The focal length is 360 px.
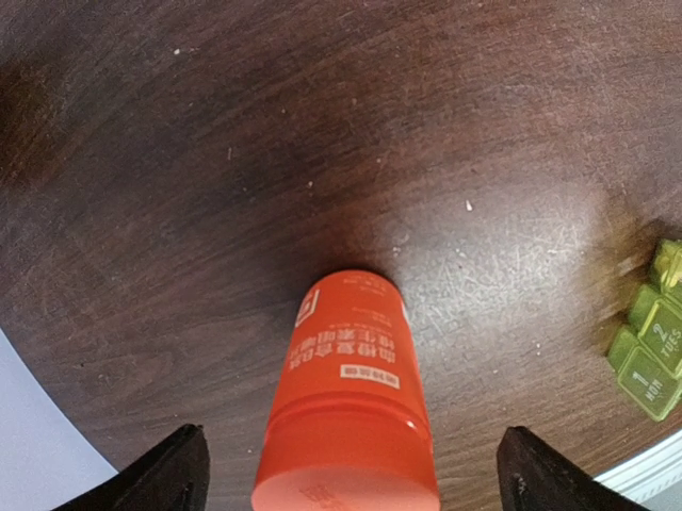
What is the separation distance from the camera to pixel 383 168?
15.1 centimetres

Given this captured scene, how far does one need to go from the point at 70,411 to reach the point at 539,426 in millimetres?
384

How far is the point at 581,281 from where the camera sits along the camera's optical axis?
0.545 feet

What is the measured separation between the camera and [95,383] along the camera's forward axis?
0.711 feet

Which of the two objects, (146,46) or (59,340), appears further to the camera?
(59,340)

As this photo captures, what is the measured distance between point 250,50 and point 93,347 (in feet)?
0.704

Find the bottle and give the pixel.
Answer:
(346, 405)

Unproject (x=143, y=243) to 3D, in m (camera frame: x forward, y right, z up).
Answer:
(0.170, -0.111, 0.012)

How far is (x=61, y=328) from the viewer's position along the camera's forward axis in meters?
0.198

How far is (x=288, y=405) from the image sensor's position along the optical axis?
9.6 cm

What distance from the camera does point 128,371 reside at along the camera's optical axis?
0.207 metres

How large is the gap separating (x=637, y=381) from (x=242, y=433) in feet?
0.819

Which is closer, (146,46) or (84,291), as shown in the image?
(146,46)

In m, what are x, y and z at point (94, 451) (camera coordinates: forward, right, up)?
(0.272, -0.266, -0.194)

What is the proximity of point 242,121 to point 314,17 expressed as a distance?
5.6cm

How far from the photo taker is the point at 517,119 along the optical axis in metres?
0.138

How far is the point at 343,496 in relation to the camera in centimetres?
7.5

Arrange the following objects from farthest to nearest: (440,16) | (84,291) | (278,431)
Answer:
(84,291) > (440,16) > (278,431)
